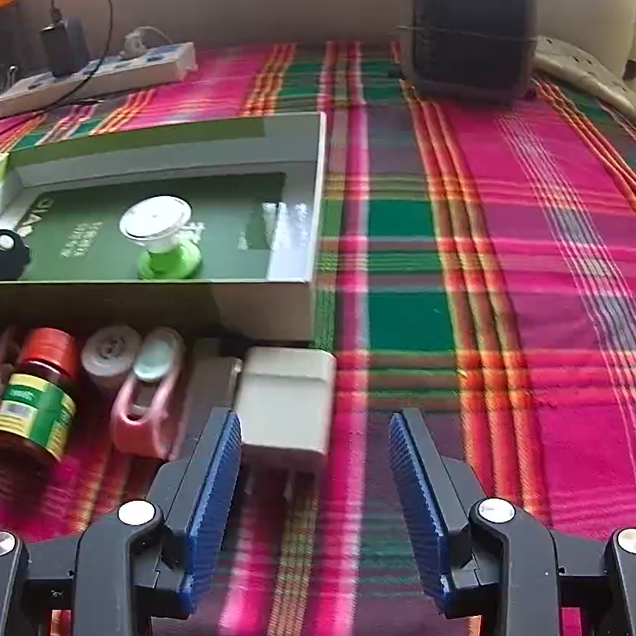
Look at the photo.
> Were the wrist camera rolled upside down about its lens axis, would the white charger show up to the left or right of the green-and-white spool?
left
> If you cut the picture in two and binned the half without the green-and-white spool, which half, left or right, did you bin?
right
> To correct an aim that landed on the red-capped bottle at (36,395) when the white charger was the target, which way in the image should it move, left or right?
right
> Should someone behind the camera, looking the same way, grab the red-capped bottle at (36,395) with their right or left hand to avoid reaching across their body?
left
> Which is safer from a crop that removes the top part of the photo, the green-and-white spool or the red-capped bottle at (36,395)?
the red-capped bottle
